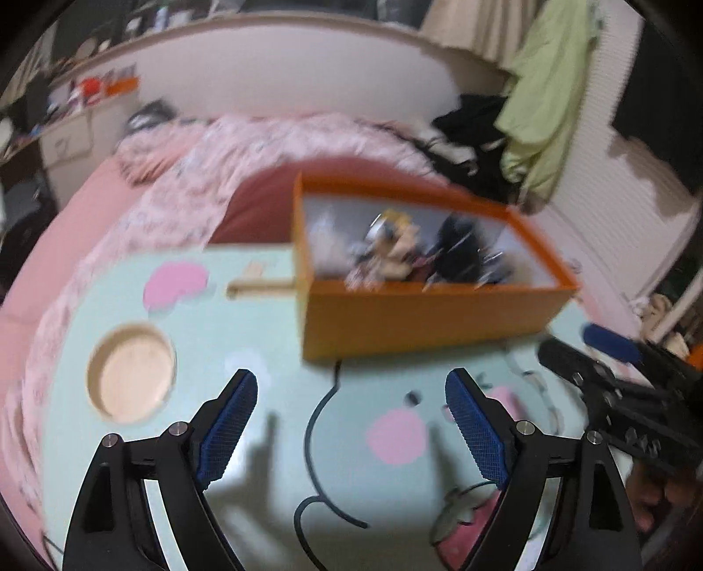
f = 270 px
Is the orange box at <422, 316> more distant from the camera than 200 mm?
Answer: no
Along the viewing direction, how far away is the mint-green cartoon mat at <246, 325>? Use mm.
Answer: ~178 mm
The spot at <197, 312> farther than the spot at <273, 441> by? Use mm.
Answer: ~47 mm
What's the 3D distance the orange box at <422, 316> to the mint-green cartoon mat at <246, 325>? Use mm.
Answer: ~117 mm
